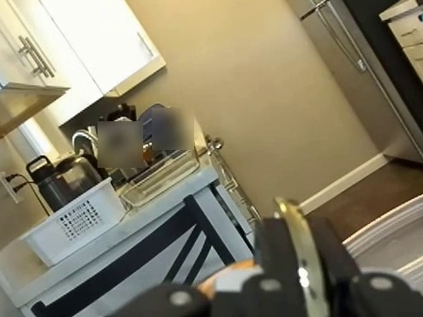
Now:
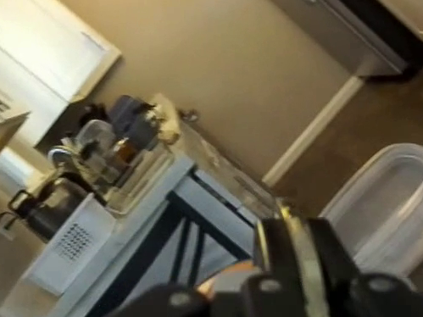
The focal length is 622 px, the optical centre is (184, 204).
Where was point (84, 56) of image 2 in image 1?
[132, 55]
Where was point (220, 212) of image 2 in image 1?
[230, 231]
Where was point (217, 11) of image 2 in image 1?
[269, 52]
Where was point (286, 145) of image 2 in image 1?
[296, 198]
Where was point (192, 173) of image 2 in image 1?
[213, 186]
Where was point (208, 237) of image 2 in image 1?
[212, 250]
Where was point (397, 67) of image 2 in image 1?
out of view
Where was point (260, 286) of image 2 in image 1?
on the gripper
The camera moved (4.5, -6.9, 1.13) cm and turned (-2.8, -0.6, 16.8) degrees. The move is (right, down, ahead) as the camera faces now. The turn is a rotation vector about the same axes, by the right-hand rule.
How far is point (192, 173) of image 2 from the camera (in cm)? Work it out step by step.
Match in image 1: (213, 186)
Lens distortion: small
Corrected for the turn = (213, 186) rotated by (2.8, 0.6, -16.8) degrees = (209, 147)
Shift in y = 147 - 173 = -26 px
Pixels from centre = 147 - 204 = -57 px
Depth = (focal length · move down - pixels from centre · move ahead) / shift = (622 · (-6.9) - (-57) · 1.13) / (-26) = (-4291.8 - (-64.41)) / (-26) = -4227.39 / (-26) = 162.6 cm
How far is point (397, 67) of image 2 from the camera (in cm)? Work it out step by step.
Match in image 1: out of view, so can't triangulate
Estimated depth ≈ 371.5 cm
